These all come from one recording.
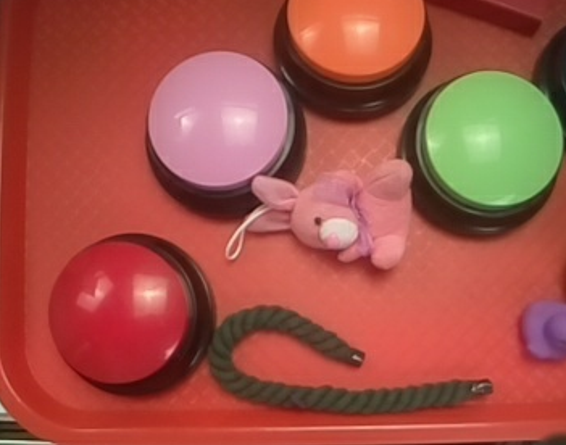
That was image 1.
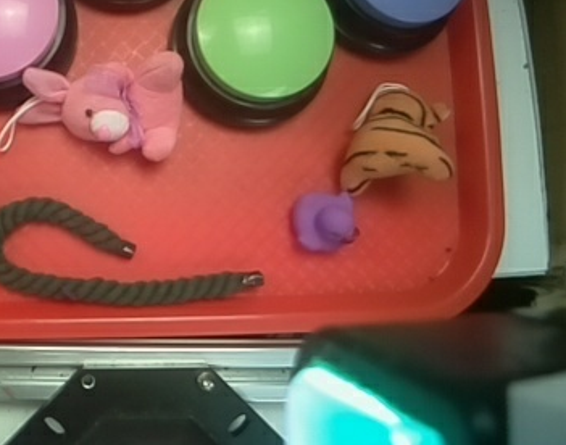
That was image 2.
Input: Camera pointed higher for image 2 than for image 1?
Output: No.
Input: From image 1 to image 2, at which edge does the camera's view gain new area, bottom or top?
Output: Bottom.
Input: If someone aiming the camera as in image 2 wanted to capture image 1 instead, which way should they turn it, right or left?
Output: Left.
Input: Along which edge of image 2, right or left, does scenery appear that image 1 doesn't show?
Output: Right.
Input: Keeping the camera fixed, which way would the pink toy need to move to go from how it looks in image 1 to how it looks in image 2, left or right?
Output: Left.
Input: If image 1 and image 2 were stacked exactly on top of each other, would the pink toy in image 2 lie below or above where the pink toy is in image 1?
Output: Above.
